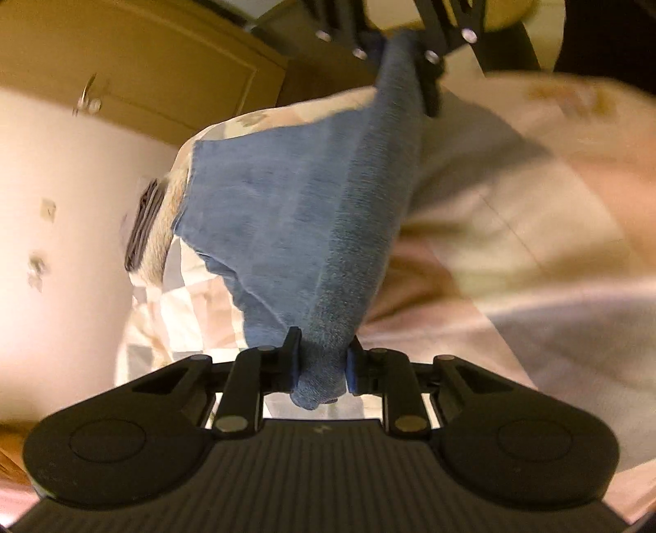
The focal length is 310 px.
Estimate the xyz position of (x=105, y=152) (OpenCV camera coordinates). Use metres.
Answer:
(-1.150, -0.593, 1.216)

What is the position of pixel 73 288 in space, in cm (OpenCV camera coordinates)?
(-136.5, 12.4, 123.9)

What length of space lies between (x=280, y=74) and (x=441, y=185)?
1.80 metres

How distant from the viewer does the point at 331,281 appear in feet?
0.40

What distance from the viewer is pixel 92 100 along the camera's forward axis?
2.926ft

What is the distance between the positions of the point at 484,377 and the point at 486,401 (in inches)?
0.62

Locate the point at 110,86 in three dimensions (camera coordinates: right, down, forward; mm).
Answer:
(-961, -802, 933)

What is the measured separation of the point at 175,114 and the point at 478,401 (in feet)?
5.07

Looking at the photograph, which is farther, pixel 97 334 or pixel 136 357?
pixel 97 334

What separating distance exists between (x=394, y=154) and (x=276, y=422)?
0.11 metres

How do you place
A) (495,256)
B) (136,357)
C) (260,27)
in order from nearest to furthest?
1. (495,256)
2. (136,357)
3. (260,27)

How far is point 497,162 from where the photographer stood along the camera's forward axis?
151 millimetres

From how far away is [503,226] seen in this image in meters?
0.14

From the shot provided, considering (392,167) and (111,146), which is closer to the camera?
(392,167)

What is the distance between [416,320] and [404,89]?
0.13m

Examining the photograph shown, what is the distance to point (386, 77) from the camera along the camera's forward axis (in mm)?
119

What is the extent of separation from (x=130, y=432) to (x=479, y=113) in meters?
0.24

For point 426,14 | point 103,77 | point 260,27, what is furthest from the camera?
point 260,27

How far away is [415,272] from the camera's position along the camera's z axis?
181mm

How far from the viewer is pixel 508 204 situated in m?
0.14

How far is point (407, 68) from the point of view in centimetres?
11.6

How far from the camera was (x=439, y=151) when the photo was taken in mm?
180

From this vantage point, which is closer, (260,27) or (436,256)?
(436,256)
